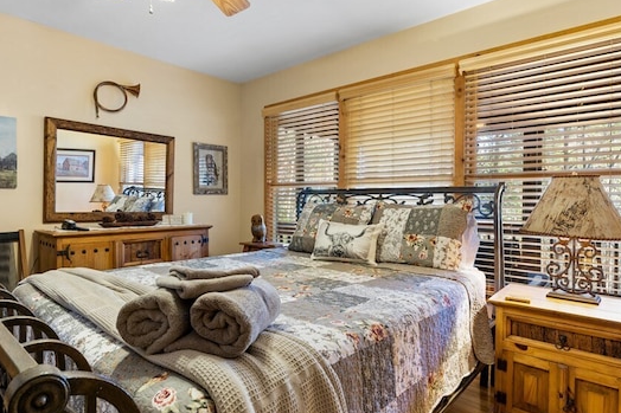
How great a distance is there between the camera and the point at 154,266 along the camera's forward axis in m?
2.23

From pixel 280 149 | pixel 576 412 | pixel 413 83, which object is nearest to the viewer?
pixel 576 412

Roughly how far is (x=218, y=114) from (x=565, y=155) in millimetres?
3368

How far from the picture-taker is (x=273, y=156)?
4.20m

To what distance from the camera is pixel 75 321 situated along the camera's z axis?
4.17 ft

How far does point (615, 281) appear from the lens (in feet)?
7.63

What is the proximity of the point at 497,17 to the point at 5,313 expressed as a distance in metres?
3.45

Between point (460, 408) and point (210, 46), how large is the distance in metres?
3.41

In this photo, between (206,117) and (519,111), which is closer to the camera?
(519,111)

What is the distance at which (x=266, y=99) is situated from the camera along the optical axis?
14.0ft

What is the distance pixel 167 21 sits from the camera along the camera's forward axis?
286cm

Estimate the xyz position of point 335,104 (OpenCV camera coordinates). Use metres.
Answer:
(0.24, -1.01, 3.63)

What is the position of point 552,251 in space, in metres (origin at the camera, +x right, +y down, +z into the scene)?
(1.40, 0.26, 2.29)

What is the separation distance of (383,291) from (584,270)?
4.82 ft

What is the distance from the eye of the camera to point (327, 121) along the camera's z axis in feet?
12.2

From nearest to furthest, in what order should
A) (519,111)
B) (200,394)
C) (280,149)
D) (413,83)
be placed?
(200,394)
(519,111)
(413,83)
(280,149)

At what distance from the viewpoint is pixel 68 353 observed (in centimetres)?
91

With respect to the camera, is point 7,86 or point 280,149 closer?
point 7,86

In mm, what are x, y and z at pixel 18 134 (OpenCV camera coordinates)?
(-2331, -576, 2767)

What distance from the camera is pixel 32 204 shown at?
2882 millimetres

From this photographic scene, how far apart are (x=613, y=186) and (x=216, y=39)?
3115 millimetres

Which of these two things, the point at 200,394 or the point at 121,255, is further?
the point at 121,255

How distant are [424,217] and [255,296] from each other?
5.39ft
